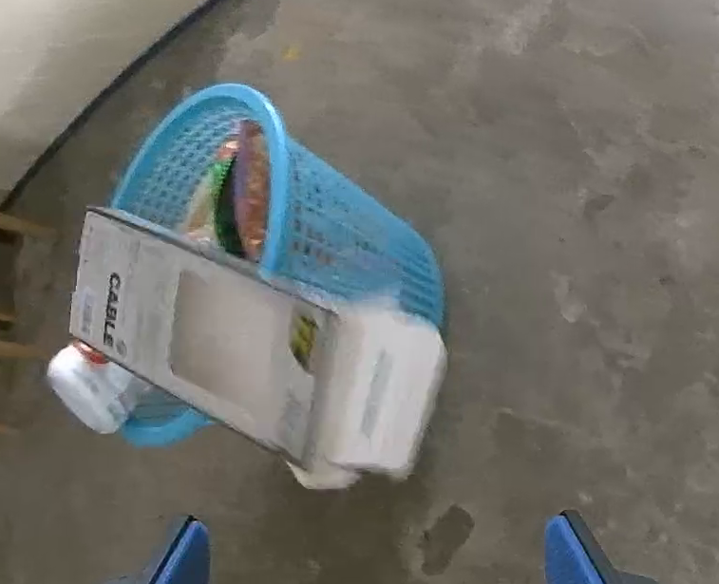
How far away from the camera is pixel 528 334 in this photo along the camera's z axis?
0.436m

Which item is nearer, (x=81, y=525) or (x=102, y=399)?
(x=102, y=399)

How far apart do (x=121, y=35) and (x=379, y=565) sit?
3.368ft

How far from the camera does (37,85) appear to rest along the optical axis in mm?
1095

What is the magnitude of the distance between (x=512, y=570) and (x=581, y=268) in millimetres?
236

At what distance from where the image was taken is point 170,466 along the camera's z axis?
699 millimetres

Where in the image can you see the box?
(248,353)

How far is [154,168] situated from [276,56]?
1.201 feet

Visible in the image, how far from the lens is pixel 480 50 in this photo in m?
0.533

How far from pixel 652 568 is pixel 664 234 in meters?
0.239

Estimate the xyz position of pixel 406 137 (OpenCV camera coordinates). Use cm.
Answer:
(4.5, -15.4, 56.4)

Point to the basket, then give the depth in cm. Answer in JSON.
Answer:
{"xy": [353, 237], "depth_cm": 41.6}

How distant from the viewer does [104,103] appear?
117.6cm

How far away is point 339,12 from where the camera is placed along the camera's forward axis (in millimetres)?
690

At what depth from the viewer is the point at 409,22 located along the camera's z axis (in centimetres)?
60.5

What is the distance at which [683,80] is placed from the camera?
15.57 inches

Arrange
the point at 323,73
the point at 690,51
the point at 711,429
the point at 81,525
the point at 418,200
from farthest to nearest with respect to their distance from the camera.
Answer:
the point at 81,525
the point at 323,73
the point at 418,200
the point at 690,51
the point at 711,429

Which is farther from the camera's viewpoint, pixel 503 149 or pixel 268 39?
pixel 268 39

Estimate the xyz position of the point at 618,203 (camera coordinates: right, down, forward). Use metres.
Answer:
(0.195, -0.072, 0.411)
